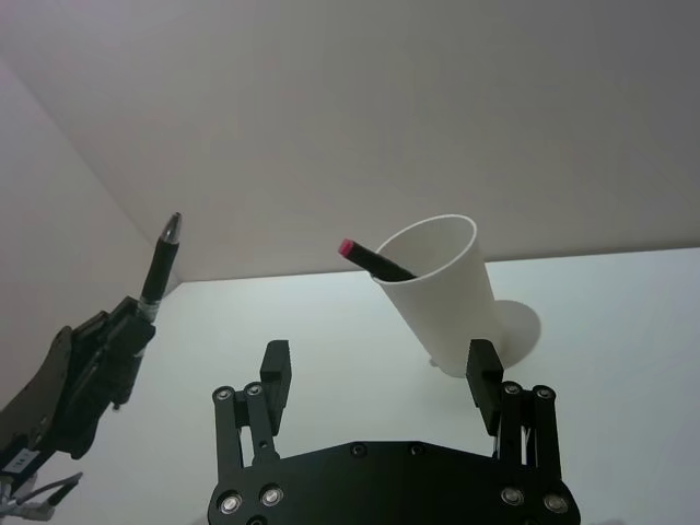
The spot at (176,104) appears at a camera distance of 58.3 cm.
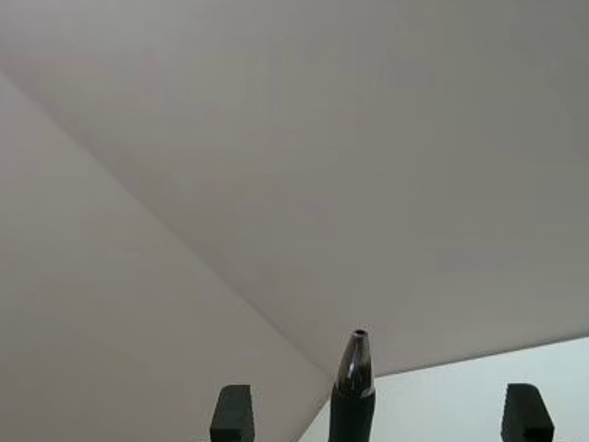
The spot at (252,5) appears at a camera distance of 48.7 cm.
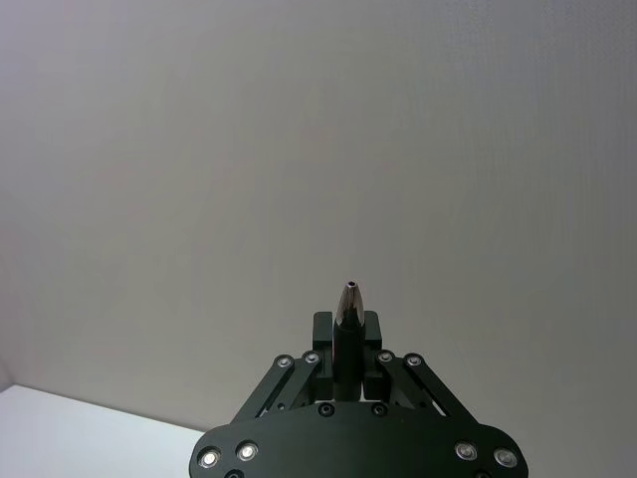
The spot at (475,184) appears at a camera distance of 24.2 cm.
